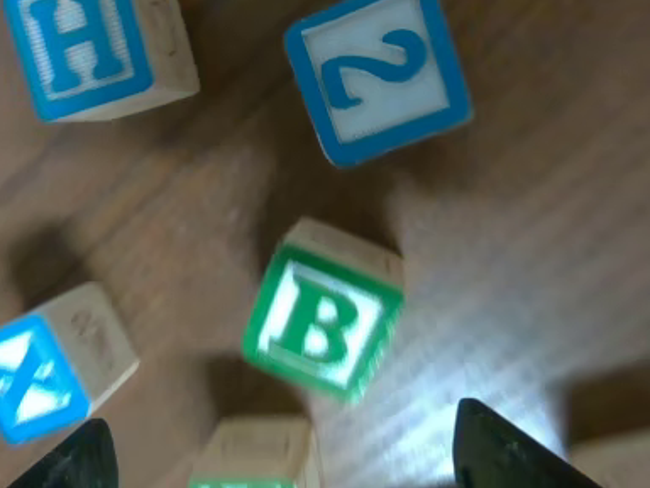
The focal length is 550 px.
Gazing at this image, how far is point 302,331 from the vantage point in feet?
0.412

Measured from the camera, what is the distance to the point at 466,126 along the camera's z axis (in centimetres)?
14.2

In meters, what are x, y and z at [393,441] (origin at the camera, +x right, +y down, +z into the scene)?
(0.020, 0.057, 0.161)

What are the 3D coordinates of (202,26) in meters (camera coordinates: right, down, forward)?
(-0.033, -0.057, 0.144)

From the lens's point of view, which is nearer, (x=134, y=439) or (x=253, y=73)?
(x=253, y=73)

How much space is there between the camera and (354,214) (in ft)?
0.489

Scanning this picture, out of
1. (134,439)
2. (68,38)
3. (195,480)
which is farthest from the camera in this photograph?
(134,439)

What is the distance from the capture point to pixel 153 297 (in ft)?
0.530

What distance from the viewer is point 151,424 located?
17.0cm

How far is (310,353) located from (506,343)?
0.057 meters

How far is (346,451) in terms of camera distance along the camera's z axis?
6.44 inches

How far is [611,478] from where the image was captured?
5.47 inches

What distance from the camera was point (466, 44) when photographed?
138mm

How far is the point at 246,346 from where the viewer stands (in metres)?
0.128

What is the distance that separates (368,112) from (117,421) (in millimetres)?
128

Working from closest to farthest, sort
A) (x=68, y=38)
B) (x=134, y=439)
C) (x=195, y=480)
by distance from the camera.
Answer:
1. (x=68, y=38)
2. (x=195, y=480)
3. (x=134, y=439)

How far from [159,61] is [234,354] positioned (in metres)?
0.085

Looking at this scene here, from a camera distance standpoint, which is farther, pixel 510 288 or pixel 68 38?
pixel 510 288

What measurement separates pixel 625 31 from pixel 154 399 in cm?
16.1

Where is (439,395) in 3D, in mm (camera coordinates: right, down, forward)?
(32, 42, 157)

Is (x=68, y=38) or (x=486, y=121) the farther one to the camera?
(x=486, y=121)

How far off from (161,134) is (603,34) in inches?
4.43

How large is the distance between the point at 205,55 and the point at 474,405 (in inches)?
4.28
